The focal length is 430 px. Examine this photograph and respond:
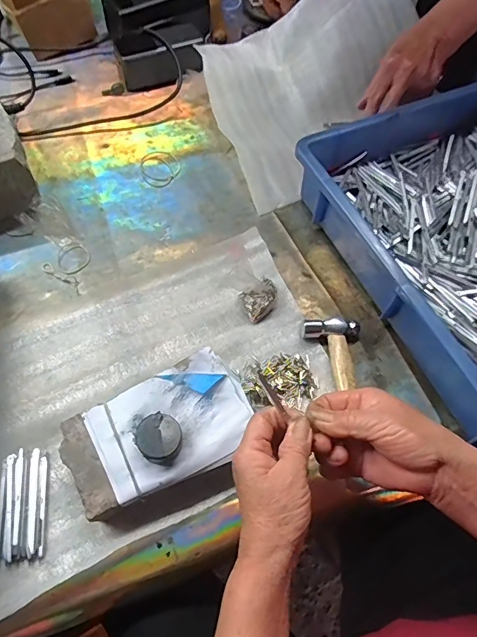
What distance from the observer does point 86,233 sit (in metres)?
0.520

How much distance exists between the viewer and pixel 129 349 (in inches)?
17.34

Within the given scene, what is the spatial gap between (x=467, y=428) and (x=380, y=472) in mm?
140

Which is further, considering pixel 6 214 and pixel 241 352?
pixel 6 214

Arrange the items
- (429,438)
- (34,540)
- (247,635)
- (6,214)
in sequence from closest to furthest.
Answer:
(247,635), (429,438), (34,540), (6,214)

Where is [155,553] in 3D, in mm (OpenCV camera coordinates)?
(-73, 206, 358)

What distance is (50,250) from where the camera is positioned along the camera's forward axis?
1.645 ft

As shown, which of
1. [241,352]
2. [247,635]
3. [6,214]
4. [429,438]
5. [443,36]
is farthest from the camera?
[443,36]

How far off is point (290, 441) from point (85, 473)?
0.174 meters

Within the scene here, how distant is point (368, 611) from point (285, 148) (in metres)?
0.560

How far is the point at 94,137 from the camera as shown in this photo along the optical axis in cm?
60.2

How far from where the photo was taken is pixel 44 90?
634 millimetres

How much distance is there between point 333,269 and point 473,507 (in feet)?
0.962

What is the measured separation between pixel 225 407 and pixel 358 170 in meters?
0.351

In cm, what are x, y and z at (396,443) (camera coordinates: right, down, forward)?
(11.2, 9.0, 31.1)

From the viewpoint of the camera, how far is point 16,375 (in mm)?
412

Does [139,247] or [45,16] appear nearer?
[139,247]

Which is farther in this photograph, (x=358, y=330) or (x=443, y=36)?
(x=443, y=36)

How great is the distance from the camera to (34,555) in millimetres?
338

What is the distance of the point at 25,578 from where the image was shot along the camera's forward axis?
1.084 feet

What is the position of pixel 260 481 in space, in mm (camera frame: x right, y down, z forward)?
(15, 117, 300)

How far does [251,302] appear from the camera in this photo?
0.474 meters

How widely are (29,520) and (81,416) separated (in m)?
0.101
